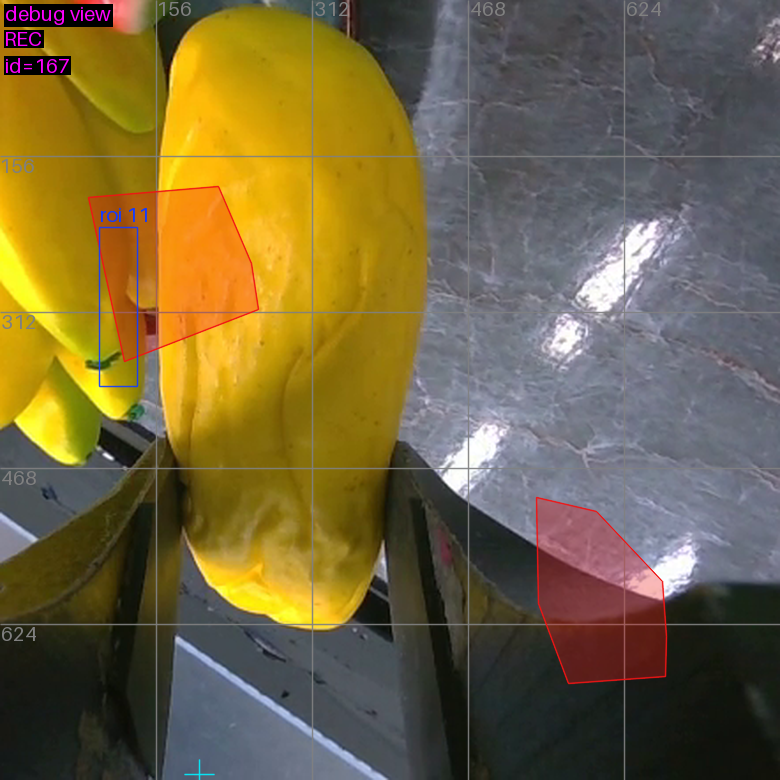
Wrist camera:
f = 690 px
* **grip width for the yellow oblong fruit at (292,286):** 4.5 centimetres
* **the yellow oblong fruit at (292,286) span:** 11.2 centimetres
